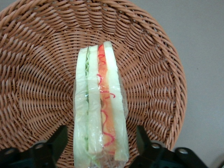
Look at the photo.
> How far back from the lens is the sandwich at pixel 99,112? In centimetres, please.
about 12.6 cm
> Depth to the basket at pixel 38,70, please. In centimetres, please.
about 21.3 cm
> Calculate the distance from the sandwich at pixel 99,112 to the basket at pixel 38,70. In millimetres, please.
about 145 mm
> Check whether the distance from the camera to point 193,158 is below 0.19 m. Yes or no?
yes
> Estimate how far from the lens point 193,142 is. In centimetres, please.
about 25.9 cm
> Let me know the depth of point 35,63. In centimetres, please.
about 21.1 cm
